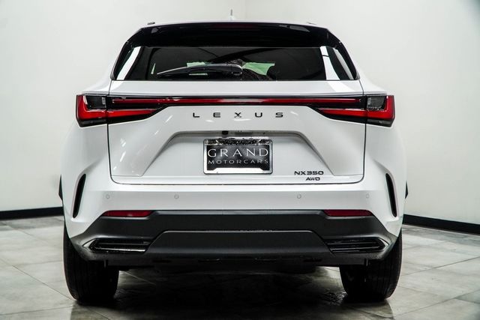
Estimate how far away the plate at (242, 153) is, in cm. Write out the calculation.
Opposite edges: (203, 155), (272, 155)
Real size ~ 31.3 cm
Size in pixels = 272 - 203 = 69 px
Focal length ~ 600 px
Distance = focal length * real size / size in pixels = 600 * 31.3 / 69 = 272.2 cm
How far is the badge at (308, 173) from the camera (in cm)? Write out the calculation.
Opposite edges: (294, 172), (324, 172)
Real size ~ 13.5 cm
Size in pixels = 324 - 294 = 30 px
Distance = focal length * real size / size in pixels = 600 * 13.5 / 30 = 270.0 cm
